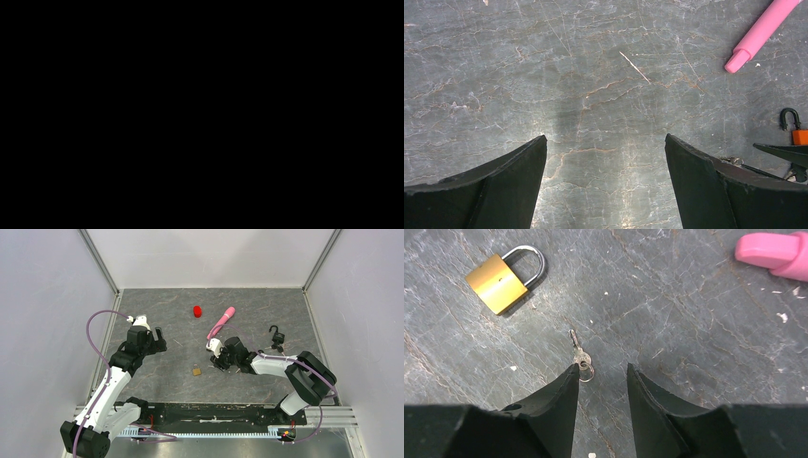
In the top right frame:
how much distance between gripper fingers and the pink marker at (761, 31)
About 348mm straight-line.

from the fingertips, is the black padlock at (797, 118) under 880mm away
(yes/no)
Yes

